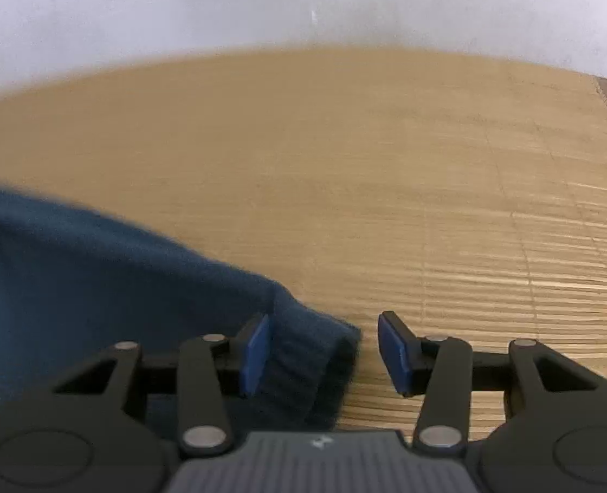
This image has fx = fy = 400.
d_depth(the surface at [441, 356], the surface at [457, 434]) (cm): 3.1
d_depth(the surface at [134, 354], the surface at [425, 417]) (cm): 2.6
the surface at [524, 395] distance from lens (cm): 6.7
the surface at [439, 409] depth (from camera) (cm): 6.7
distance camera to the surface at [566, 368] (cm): 7.6
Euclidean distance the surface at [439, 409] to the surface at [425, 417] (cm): 0.4
